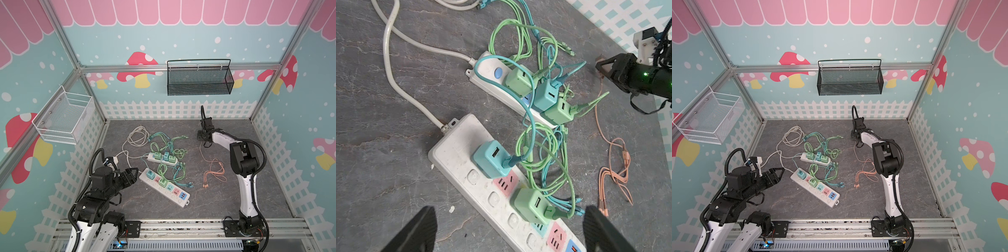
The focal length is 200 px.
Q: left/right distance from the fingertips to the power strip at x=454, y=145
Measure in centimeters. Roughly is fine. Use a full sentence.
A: The sideways correction needed to align the end effector with the power strip at x=454, y=145 is 7 cm left.
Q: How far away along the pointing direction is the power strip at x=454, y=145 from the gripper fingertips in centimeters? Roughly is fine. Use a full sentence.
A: Depth-wise, along the approach, the power strip at x=454, y=145 lies in front of the fingers by 15 cm.
